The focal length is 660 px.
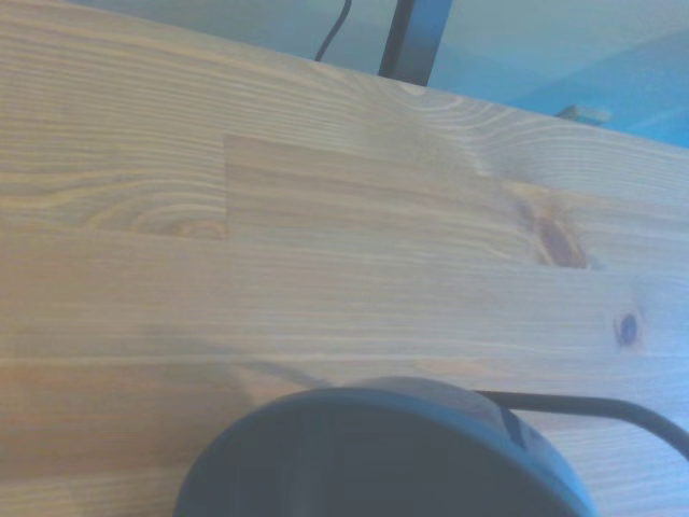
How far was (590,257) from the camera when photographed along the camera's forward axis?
35.1cm

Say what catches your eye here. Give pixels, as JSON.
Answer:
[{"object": "thin black wire rack", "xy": [603, 411]}]

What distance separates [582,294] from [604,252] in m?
0.032

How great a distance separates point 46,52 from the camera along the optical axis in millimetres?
236

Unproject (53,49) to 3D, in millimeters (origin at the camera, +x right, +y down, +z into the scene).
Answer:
(-103, -76, 238)

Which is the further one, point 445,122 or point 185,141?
point 445,122

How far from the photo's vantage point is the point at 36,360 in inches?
8.28

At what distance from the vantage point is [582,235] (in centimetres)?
35.3

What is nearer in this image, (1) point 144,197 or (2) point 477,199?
(1) point 144,197

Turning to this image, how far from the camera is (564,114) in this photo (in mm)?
935

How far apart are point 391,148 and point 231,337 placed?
118 mm

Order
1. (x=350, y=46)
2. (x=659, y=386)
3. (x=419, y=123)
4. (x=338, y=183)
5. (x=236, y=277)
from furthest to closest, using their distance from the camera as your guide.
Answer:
(x=350, y=46), (x=659, y=386), (x=419, y=123), (x=338, y=183), (x=236, y=277)

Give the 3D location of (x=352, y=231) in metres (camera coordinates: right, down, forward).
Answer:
(0.004, -0.013, 0.282)

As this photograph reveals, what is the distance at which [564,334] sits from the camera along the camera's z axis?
0.328 m

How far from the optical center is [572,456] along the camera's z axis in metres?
0.309

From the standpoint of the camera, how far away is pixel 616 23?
2.475 feet

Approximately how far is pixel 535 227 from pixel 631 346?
0.082 m

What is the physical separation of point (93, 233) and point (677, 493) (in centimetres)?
30.5
